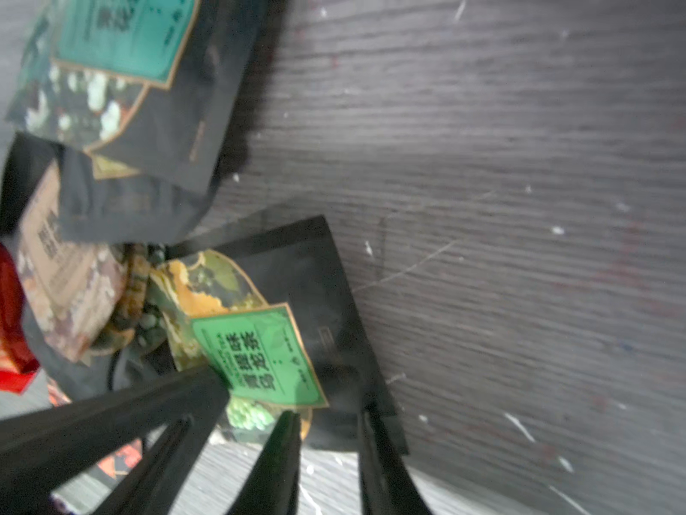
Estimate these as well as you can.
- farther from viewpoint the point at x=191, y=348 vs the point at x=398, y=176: The point at x=191, y=348
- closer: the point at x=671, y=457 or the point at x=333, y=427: The point at x=671, y=457
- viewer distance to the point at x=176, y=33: 7 cm
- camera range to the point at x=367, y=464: 8 cm
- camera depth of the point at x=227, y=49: 7 cm
